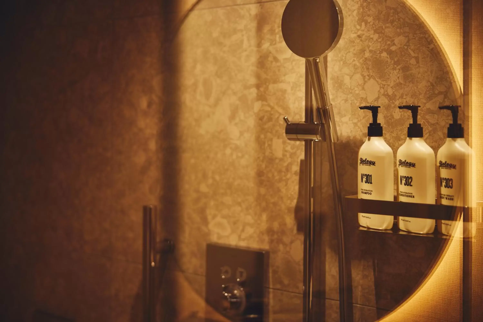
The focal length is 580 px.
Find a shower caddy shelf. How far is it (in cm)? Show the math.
Position in the image: (404, 208)
Opposite edges: (344, 203), (468, 213)
Apparent size = √((468 − 344)² + (213 − 203)²) = 124 px
True size ≈ 21.0 cm
Depth = focal length × true size / apparent size = 580 × 21.0 / 124 = 98.2 cm
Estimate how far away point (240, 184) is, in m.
1.173
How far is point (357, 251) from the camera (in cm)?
105.2
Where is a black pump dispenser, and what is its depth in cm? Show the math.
Position in the image: (415, 124)
Opposite edges: (410, 105), (417, 137)
Apparent size = √((417 − 410)² + (137 − 105)²) = 33 px
True size ≈ 5.6 cm
Depth = focal length × true size / apparent size = 580 × 5.6 / 33 = 98.4 cm
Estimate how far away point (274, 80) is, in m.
1.129
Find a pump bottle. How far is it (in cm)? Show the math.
Position in the image: (454, 171)
Opposite edges: (452, 232), (454, 105)
Apparent size = √((454 − 452)² + (232 − 105)²) = 127 px
True size ≈ 21.2 cm
Depth = focal length × true size / apparent size = 580 × 21.2 / 127 = 96.8 cm
